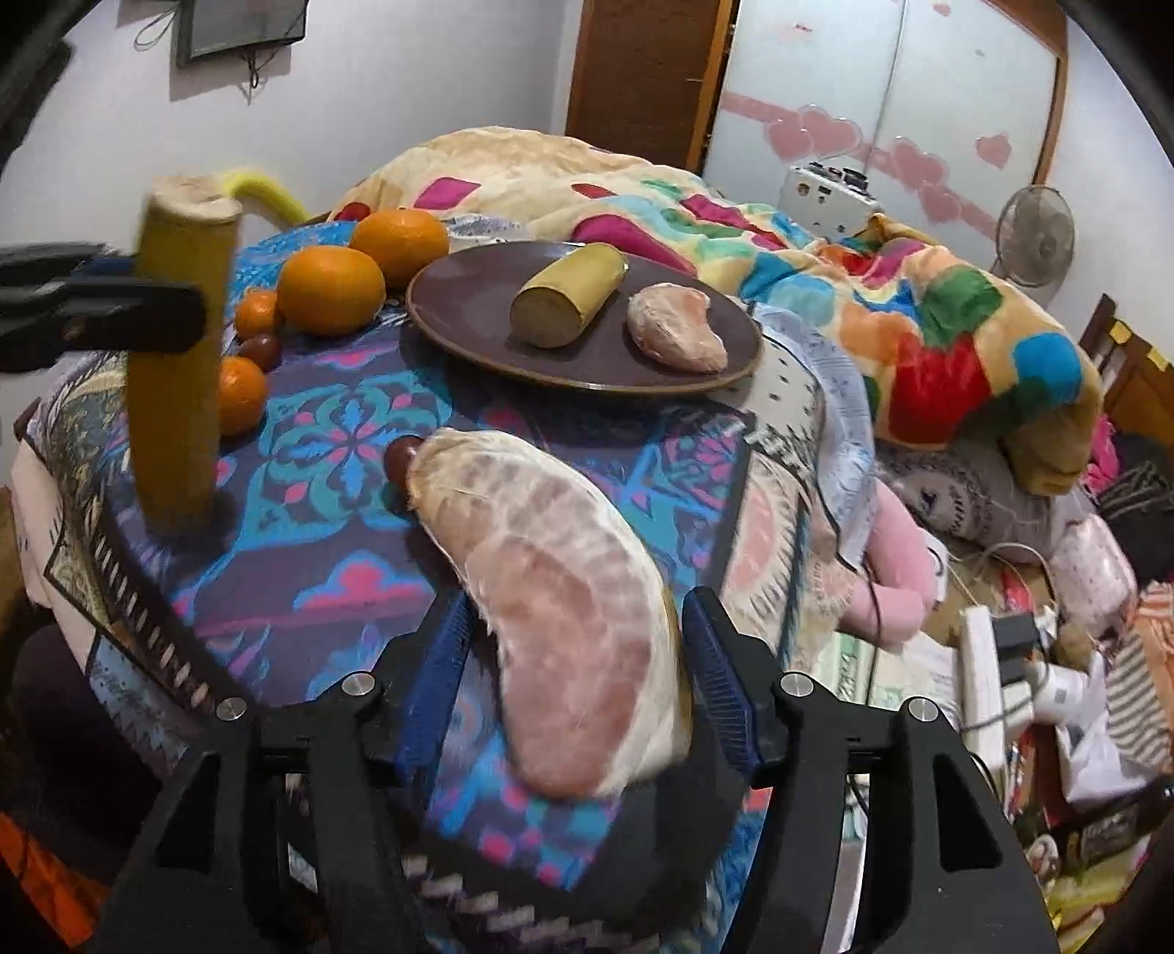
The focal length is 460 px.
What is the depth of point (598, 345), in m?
0.22
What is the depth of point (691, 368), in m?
0.20
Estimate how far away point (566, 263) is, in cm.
21.2
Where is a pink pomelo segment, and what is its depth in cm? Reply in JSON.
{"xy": [566, 610], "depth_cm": 10.5}
